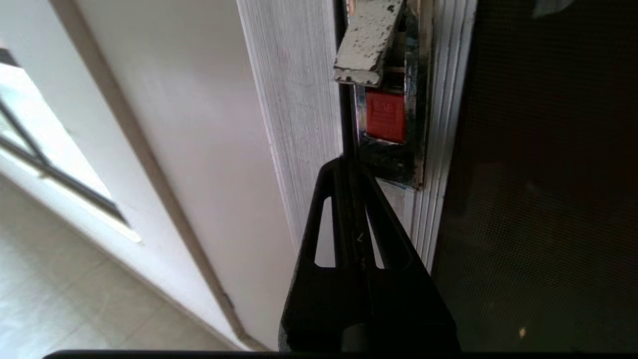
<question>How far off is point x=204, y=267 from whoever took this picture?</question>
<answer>Around 92.1 centimetres</answer>
